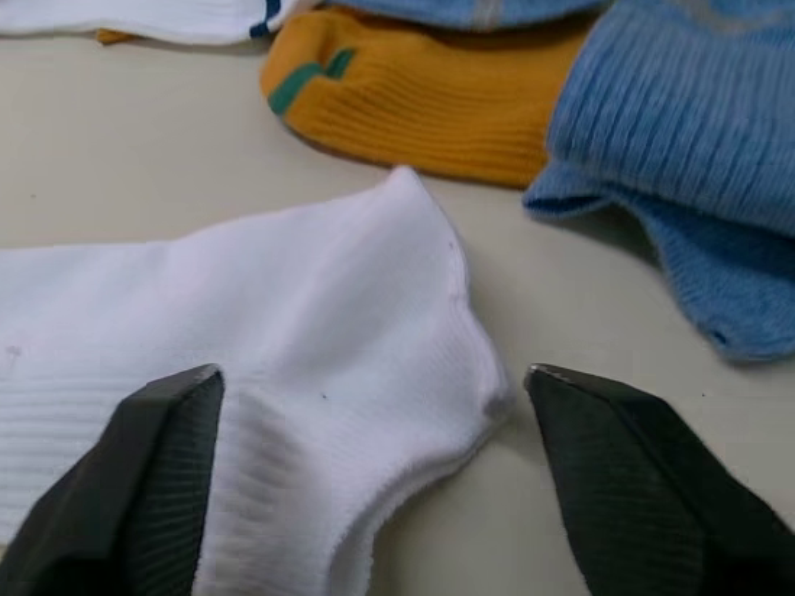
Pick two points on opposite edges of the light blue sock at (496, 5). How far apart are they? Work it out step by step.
Physical size ≈ 8.0 cm
Edges: (343, 5), (595, 5)
Size in the image = 595 - 343 = 252 px
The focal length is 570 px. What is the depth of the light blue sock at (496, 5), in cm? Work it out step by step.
Depth = focal length · physical size / size in the image = 570 · 8.0 / 252 = 18.1 cm
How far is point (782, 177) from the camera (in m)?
0.091
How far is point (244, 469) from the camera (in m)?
0.106
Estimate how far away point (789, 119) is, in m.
0.096
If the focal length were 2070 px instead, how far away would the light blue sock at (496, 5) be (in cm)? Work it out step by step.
Depth = focal length · physical size / size in the image = 2070 · 8.0 / 252 = 65.7 cm
